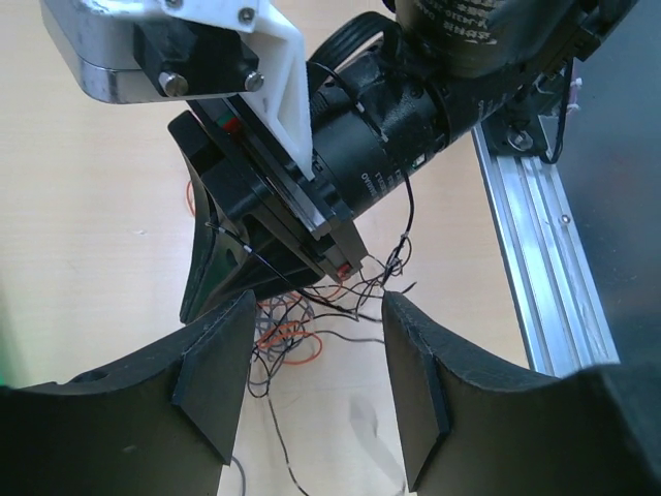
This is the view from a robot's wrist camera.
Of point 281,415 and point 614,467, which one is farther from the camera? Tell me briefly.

Point 281,415, by depth.

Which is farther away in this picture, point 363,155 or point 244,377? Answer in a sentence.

It's point 363,155.

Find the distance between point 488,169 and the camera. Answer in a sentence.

I'd estimate 43.2 centimetres.

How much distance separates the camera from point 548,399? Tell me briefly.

Estimated at 4.2 centimetres.

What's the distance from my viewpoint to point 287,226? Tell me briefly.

Around 15.1 centimetres.

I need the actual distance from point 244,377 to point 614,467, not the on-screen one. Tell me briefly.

Around 11.6 centimetres.

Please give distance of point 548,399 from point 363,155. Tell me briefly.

About 12.7 centimetres, straight-line.

